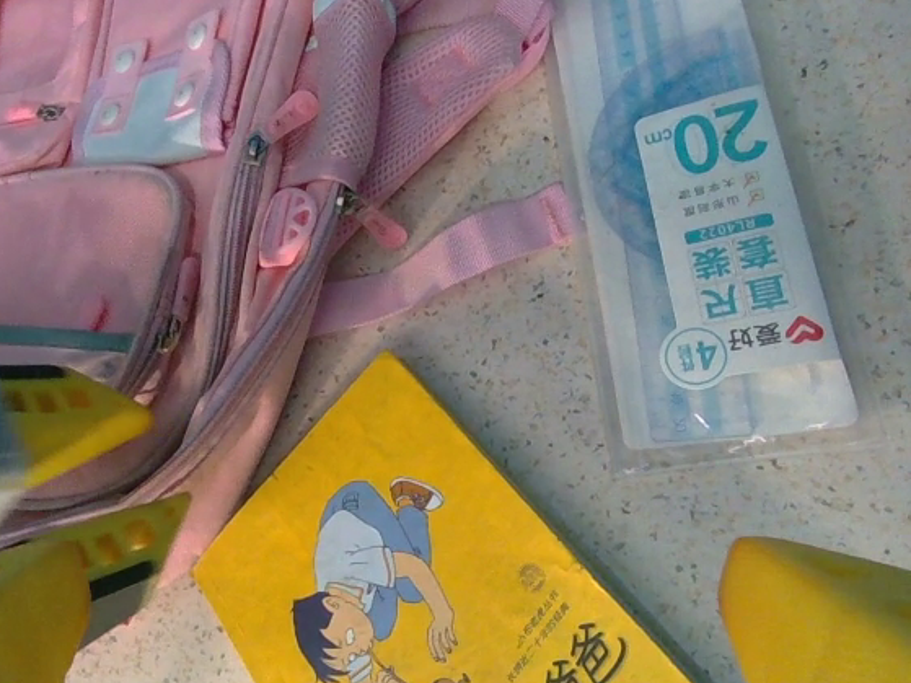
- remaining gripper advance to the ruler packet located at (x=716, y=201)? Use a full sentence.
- Depth-wise, along the approach, the ruler packet located at (x=716, y=201) lies in front of the fingers by 17 centimeters.
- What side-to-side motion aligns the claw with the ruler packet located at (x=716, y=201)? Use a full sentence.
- Relative to the jaws, the side-to-side position of the ruler packet located at (x=716, y=201) is 12 centimeters to the right.
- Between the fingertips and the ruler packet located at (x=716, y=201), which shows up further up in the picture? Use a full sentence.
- In the picture, the ruler packet located at (x=716, y=201) appears further up.
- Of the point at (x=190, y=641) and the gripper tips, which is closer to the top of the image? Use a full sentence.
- The gripper tips are nearer the top of the image than the point at (x=190, y=641).
